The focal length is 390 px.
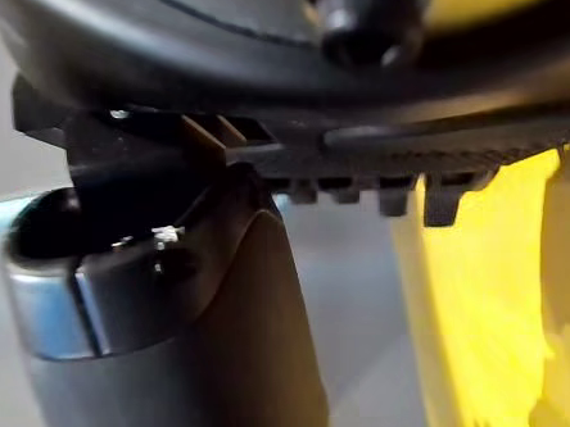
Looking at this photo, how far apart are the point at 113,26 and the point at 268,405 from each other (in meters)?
0.055

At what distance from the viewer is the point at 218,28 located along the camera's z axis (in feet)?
0.162

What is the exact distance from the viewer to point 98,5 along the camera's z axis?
1.93 inches

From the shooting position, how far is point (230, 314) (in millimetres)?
50

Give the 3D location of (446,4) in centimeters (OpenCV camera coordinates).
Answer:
(1.9, -2.5, 4.6)

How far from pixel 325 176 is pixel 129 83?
0.031m

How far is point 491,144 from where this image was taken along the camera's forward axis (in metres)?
0.062

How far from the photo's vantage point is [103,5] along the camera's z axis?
0.049 meters

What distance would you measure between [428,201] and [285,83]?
0.062 meters

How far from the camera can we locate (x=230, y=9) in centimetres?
4.8

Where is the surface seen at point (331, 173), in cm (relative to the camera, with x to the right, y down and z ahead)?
(0.7, -0.6, 6.1)

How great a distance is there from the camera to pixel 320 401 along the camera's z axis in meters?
0.078

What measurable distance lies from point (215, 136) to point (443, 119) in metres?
0.033

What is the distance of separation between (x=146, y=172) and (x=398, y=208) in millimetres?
70

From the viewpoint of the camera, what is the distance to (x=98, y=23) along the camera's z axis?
0.050 metres

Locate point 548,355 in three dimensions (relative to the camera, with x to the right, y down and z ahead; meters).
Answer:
(0.057, 0.031, 0.077)

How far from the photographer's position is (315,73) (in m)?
0.051
